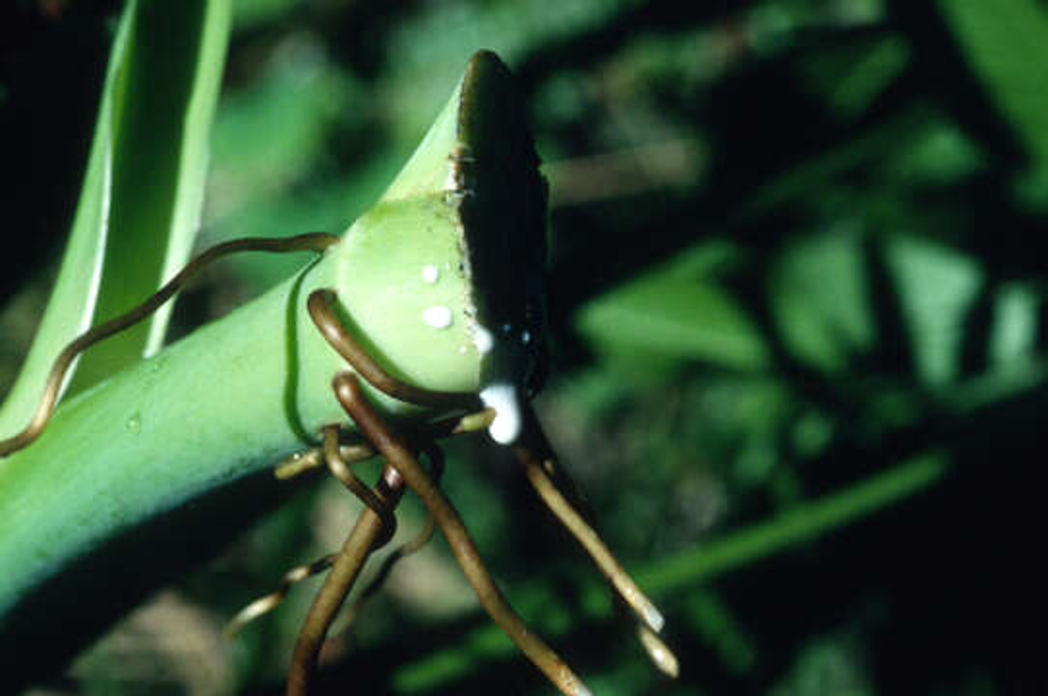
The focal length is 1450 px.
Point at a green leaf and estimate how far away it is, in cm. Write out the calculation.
Pixel: (934, 302)
Edge pixels: (925, 240), (944, 383)
Size in the image = √((944 − 925)² + (383 − 240)²) = 144 px
Physical size ≈ 6.2 cm
Distance = focal length × physical size / size in the image = 1450 × 6.2 / 144 = 62.4 cm
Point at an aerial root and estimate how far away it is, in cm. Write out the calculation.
Pixel: (277, 594)
Edge pixels: (225, 633), (333, 553)
Size in the image = √((333 − 225)² + (633 − 553)²) = 134 px
Physical size ≈ 2.7 cm
Distance = focal length × physical size / size in the image = 1450 × 2.7 / 134 = 29.2 cm
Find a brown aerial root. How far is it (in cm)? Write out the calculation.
Pixel: (575, 521)
Edge pixels: (524, 405), (654, 631)
Size in the image = √((654 − 524)² + (631 − 405)²) = 261 px
Physical size ≈ 4.8 cm
Distance = focal length × physical size / size in the image = 1450 × 4.8 / 261 = 26.7 cm
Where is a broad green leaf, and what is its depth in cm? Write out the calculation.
Pixel: (675, 318)
Edge pixels: (582, 308), (756, 327)
Size in the image = √((756 − 582)² + (327 − 308)²) = 175 px
Physical size ≈ 7.1 cm
Distance = focal length × physical size / size in the image = 1450 × 7.1 / 175 = 58.8 cm
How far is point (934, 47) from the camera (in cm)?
47.0
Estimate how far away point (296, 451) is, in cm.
26.9
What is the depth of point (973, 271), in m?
0.61
